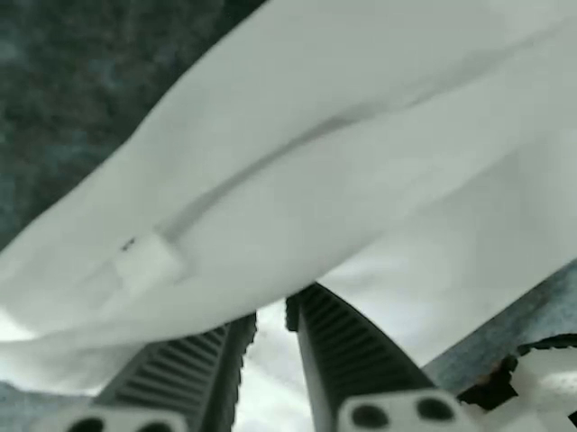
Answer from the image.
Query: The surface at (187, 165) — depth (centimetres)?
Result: ~11.9 centimetres.
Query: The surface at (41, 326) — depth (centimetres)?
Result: ~12.6 centimetres.
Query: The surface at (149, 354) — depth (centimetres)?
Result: ~11.8 centimetres.
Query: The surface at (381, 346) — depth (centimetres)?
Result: ~11.9 centimetres.
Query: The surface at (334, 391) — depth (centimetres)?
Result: ~10.7 centimetres.
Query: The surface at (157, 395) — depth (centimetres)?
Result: ~10.3 centimetres.
